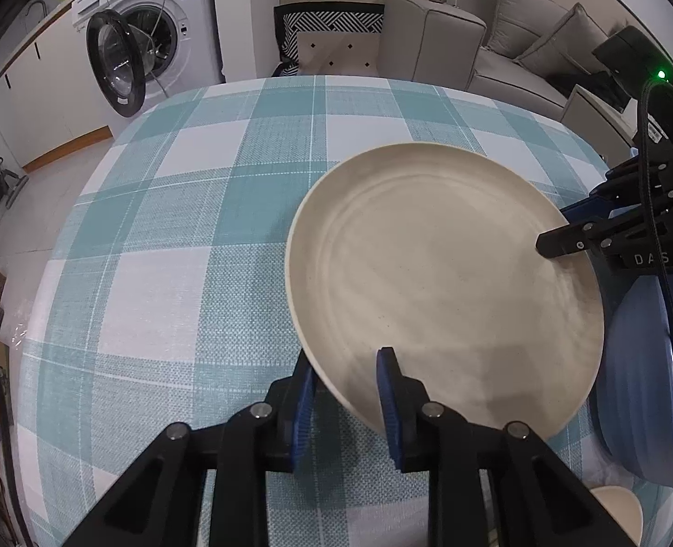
<question>How far away from the viewer does the checked tablecloth near (165, 234) sit? Use centimeters.</question>
<answer>16.8 cm</answer>
